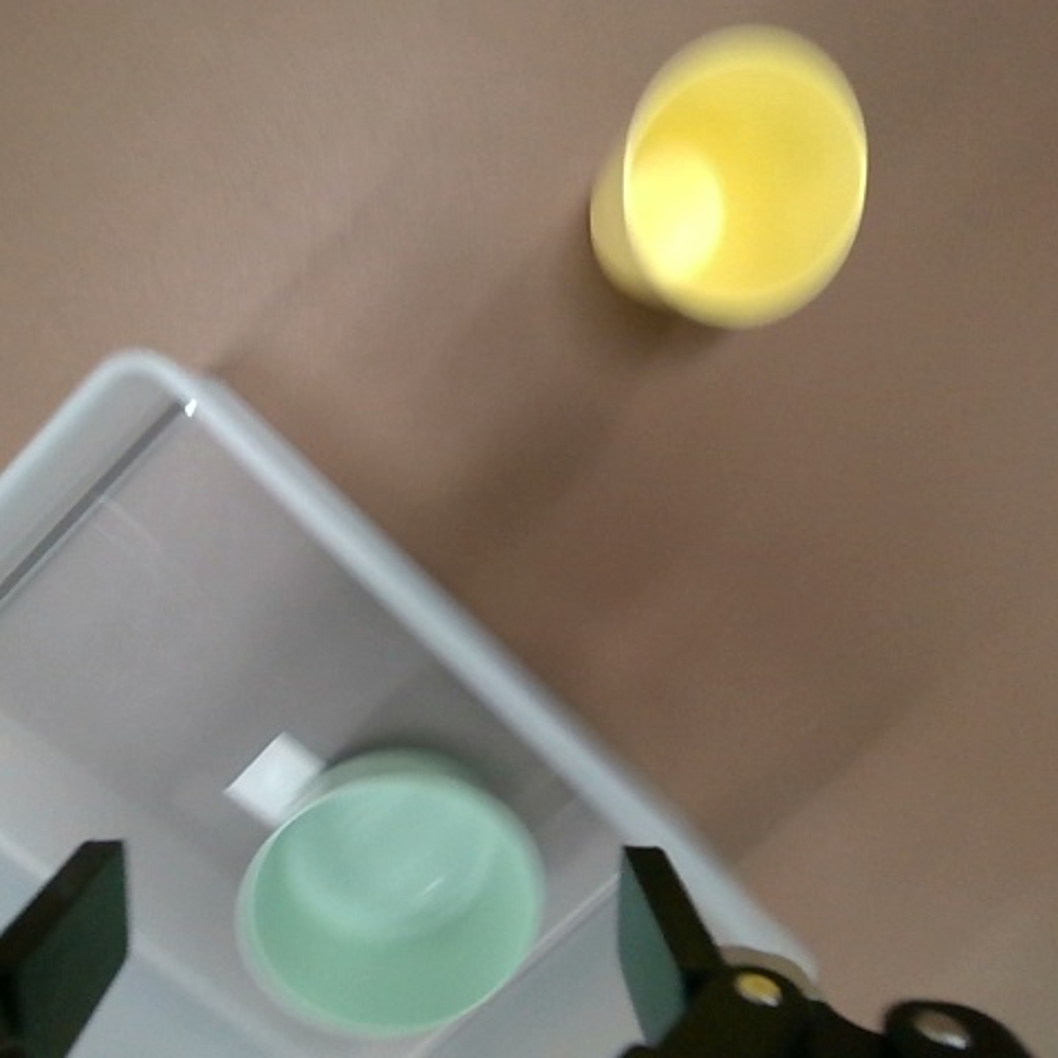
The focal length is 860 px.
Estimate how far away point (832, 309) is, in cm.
34.7
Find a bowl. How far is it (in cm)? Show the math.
Pixel: (391, 895)
Edge pixels: (297, 1017), (485, 792)
Size in pixels = sqrt((485 - 297)^2 + (1017 - 792)^2) = 293 px
Physical size ≈ 12.4 cm
Distance = focal length * physical size / size in pixels = 860 * 12.4 / 293 = 36.4 cm
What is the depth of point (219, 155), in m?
0.315
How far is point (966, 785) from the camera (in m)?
0.406
